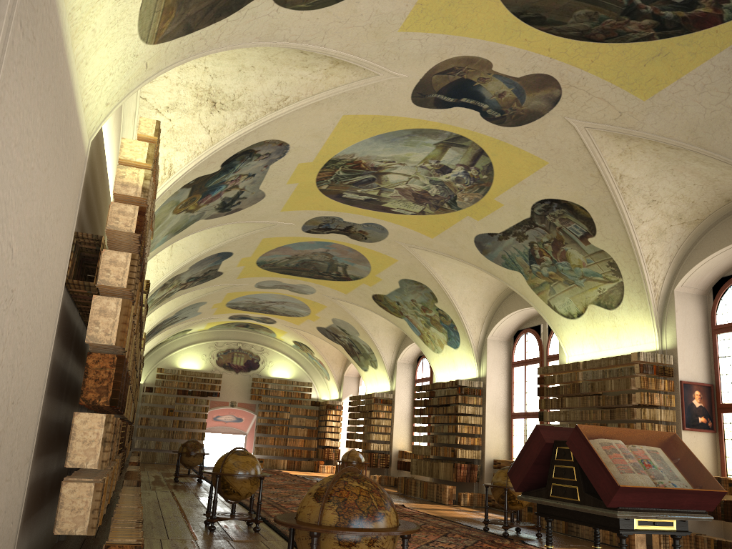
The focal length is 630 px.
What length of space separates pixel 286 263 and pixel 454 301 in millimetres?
5912

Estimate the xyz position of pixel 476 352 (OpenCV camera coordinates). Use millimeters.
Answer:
(3632, 2134, 20845)

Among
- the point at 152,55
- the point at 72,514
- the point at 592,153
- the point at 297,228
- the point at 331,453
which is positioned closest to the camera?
the point at 72,514

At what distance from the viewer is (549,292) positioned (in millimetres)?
16149

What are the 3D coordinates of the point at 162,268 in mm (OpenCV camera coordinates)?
(-5607, -517, 17474)

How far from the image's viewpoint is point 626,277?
542 inches

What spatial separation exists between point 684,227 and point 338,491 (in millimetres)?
10570

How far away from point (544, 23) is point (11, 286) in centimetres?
783

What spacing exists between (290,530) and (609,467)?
298 cm

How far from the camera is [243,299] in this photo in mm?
27501

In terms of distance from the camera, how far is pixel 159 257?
56.7ft

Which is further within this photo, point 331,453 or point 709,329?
point 331,453

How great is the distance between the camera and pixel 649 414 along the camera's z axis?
12.6 meters

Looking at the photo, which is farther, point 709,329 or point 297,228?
point 297,228

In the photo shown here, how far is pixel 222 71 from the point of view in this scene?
30.4 feet

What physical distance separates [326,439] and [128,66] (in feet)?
106

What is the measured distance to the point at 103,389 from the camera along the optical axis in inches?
233

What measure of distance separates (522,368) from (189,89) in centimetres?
1422

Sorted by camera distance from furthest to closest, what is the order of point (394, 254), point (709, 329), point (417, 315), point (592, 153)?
point (417, 315), point (394, 254), point (709, 329), point (592, 153)

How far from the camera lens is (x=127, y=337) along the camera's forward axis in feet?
20.9

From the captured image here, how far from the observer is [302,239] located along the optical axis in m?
18.9

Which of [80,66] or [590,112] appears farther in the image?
[590,112]

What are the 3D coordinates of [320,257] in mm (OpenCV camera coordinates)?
(-1494, -970, 20862)
